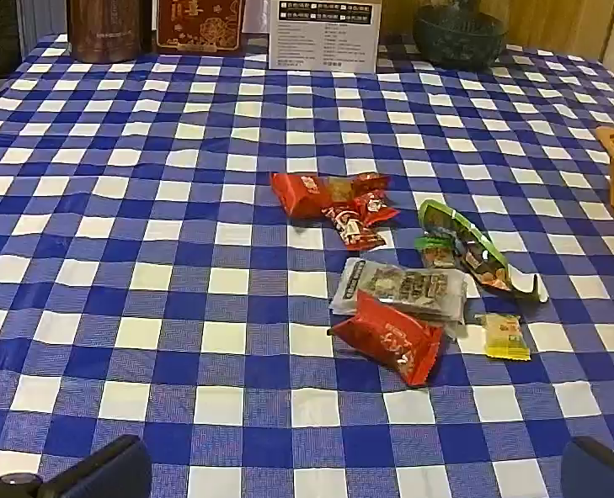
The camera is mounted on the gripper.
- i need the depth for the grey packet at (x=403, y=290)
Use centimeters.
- 40.3 cm
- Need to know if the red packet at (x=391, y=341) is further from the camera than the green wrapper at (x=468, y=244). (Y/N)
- N
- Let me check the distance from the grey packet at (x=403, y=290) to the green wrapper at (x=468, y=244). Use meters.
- 0.075 m
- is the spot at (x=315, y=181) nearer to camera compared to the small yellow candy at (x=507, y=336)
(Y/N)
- N
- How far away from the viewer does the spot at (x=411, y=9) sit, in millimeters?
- 838 mm
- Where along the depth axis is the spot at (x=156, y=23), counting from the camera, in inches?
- 29.8 in
